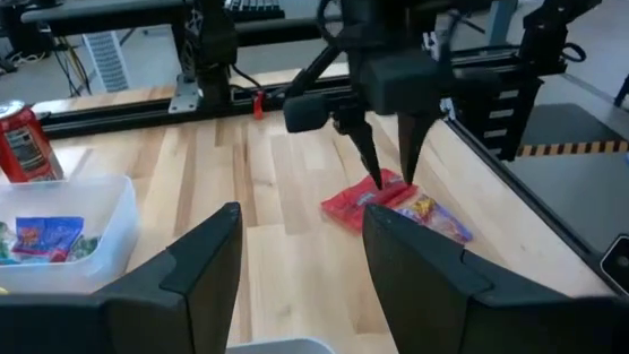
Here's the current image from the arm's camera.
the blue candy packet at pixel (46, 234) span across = 43 millimetres
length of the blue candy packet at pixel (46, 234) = 63 millimetres
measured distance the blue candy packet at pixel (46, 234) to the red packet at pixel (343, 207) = 338 millimetres
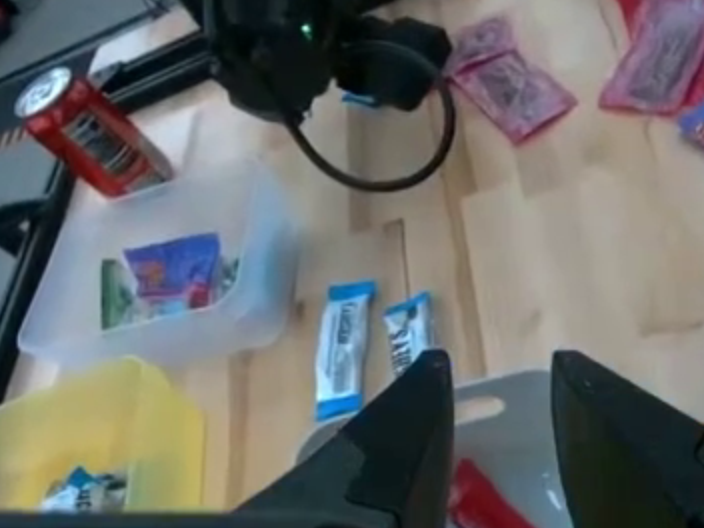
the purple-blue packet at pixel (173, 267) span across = 45 millimetres
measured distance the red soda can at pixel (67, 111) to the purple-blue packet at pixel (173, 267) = 161 millimetres
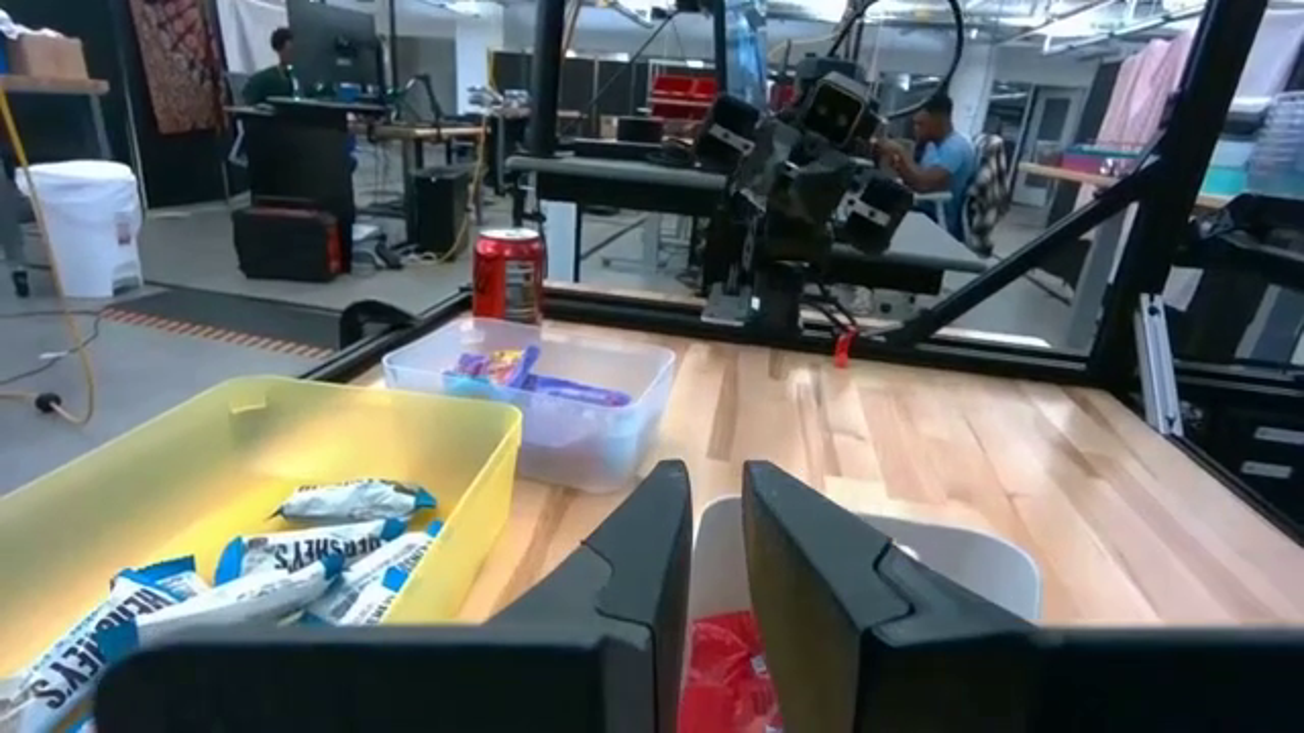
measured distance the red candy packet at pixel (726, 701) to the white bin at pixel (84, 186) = 4148 millimetres
